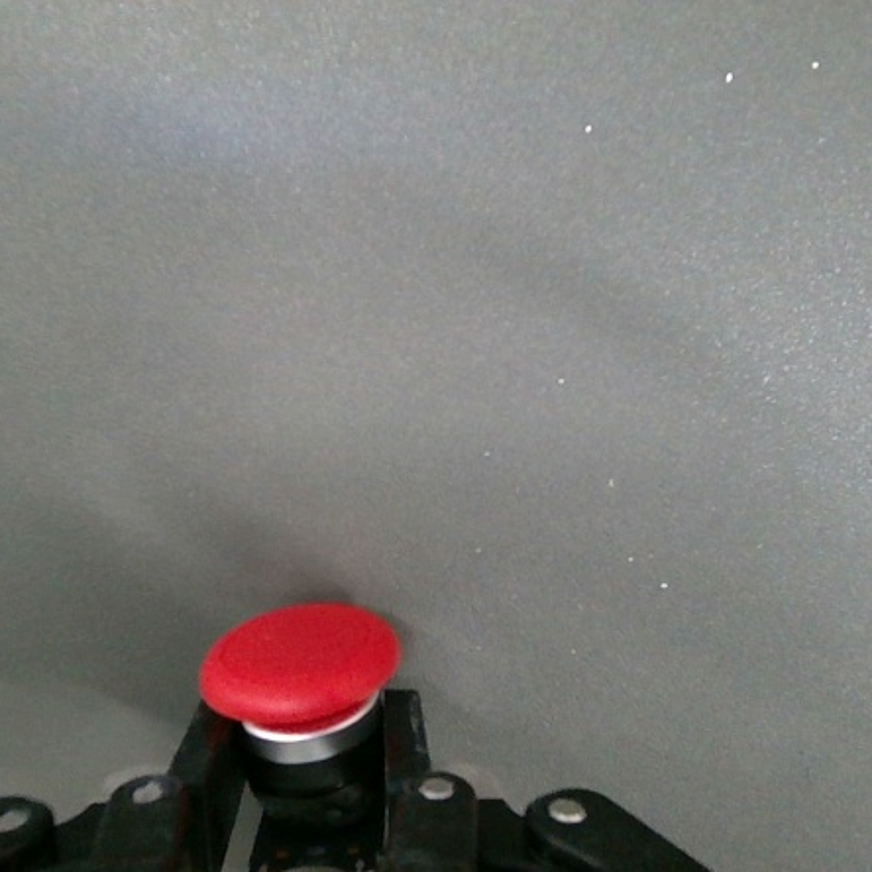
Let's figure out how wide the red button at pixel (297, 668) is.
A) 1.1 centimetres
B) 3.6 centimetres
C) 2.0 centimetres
B)
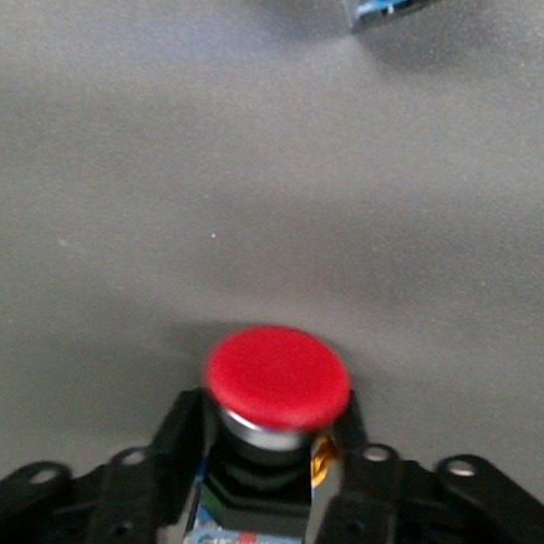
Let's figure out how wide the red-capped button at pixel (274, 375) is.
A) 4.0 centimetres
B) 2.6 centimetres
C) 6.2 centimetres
A)
